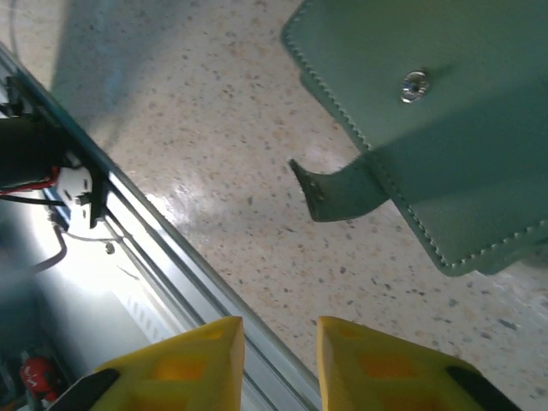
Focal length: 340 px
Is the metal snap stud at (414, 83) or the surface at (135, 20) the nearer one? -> The metal snap stud at (414, 83)
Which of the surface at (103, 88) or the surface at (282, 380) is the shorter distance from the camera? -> The surface at (282, 380)
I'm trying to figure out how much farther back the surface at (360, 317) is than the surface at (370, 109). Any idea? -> 1.3 inches
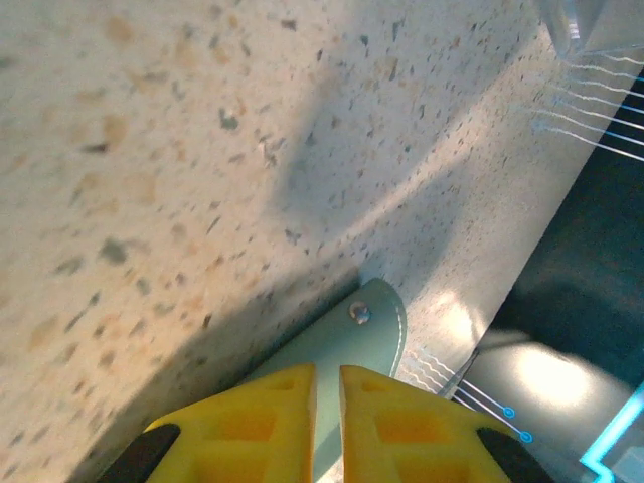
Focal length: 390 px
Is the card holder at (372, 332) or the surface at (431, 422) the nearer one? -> The surface at (431, 422)
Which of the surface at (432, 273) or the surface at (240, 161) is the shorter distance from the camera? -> The surface at (240, 161)
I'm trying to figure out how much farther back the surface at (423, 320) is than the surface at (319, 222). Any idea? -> 5.5 inches
